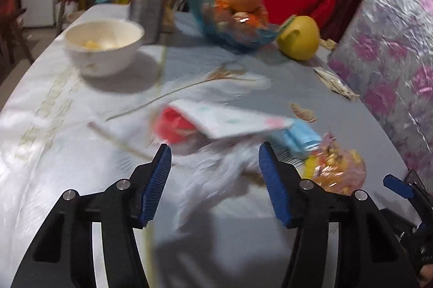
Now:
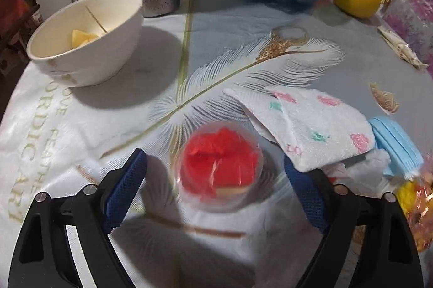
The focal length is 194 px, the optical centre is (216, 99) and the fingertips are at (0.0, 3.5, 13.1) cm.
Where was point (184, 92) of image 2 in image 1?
[159, 92]
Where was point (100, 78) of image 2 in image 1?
[109, 73]
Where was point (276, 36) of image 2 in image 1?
[221, 68]
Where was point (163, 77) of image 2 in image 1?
[146, 82]
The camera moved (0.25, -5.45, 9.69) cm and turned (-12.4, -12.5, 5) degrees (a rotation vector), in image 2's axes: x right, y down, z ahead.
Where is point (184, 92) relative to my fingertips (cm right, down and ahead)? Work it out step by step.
Match in image 1: (159, 92)
Lens distortion: small
With the camera's turn undone = (159, 92) rotated by (12.4, 12.5, -5) degrees = (200, 53)
Disparity in y = 53 − 92 = -39 px
Pixels from centre = 53 − 99 = -46 px
Depth = (focal length × move down − pixels from centre × move ahead) / disparity = (194 × (-5.45) − (-46) × 9.69) / (-39) = (-1057.3 − (-445.74)) / (-39) = -611.56 / (-39) = 15.7 cm
Right of the camera = (x − centre x) × depth / focal length = (184 − 216) × 15.7 / 194 = -2.6 cm
Down from the camera = (y − centre y) × depth / focal length = (92 − 99) × 15.7 / 194 = -0.6 cm
From the fingertips = (right, down, depth) − fingertips = (-2.6, -0.6, 15.7) − (0.0, 3.5, 13.1) = (-2.6, -4.1, 2.6) cm
Between the fingers? no
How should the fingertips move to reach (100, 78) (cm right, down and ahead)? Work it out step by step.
Match in image 1: (109, 73)
Lens distortion: significant, but it mostly cancels in the depth
With the camera's turn undone = (109, 73) rotated by (12.4, 12.5, -5) degrees = (152, 40)
Disparity in x = 152 − 100 = 52 px
Pixels from centre = 152 − 216 = -64 px
Depth = (focal length × move right − pixels from centre × move ahead) / disparity = (194 × 0.25 − (-64) × 9.69) / 52 = (48.5 − (-620.16)) / 52 = 668.66 / 52 = 12.9 cm
Right of the camera ≈ -8.9 cm
Down from the camera ≈ -1.6 cm
From the fingertips = (right, down, depth) − fingertips = (-8.9, -1.6, 12.9) − (0.0, 3.5, 13.1) = (-8.9, -5.1, -0.2) cm
Between the fingers? no
